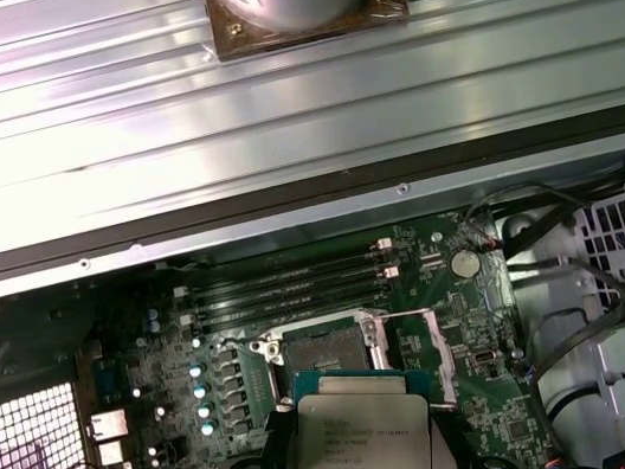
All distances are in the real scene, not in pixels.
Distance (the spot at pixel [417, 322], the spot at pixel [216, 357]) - 0.15 m.
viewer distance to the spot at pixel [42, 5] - 0.40 m.
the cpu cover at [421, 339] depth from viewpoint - 0.33 m.
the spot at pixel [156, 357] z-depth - 0.34 m.
